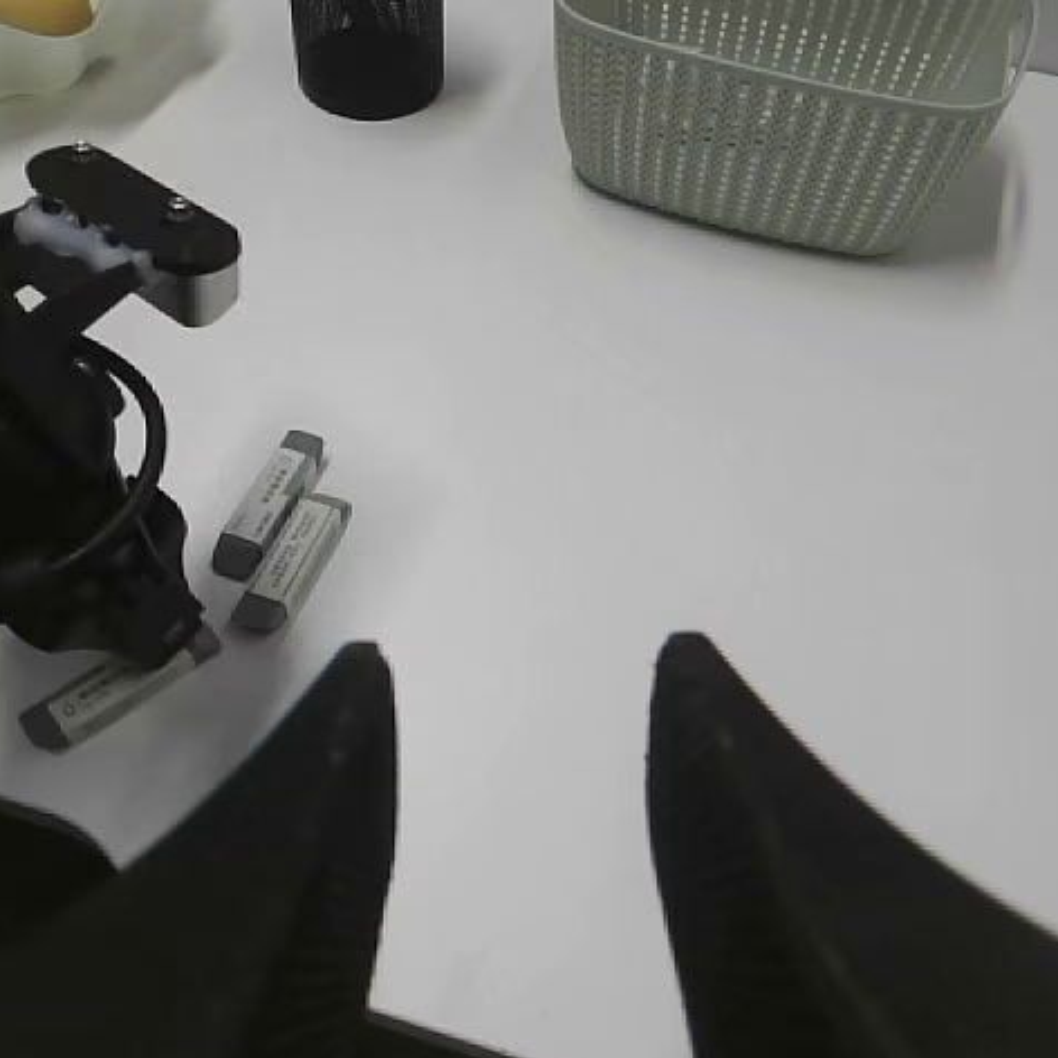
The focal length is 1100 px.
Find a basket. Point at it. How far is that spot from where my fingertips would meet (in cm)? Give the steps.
Where the fingertips would meet: pixel (529, 728), depth ~ 12.1 cm
Basket: pixel (792, 122), depth ~ 44.0 cm
Forward = object depth - fingertip depth = 44.0 - 12.1 = 31.9 cm
Right of the fingertips ~ 10.1 cm
Down from the fingertips ~ -17.5 cm
Straight-line distance = sqrt(forward**2 + right**2 + down**2) = sqrt(31.9**2 + 10.1**2 + (-17.5)**2) = 37.8 cm
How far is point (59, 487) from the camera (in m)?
0.28
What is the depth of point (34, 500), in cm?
27.6
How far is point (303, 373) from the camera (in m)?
0.43
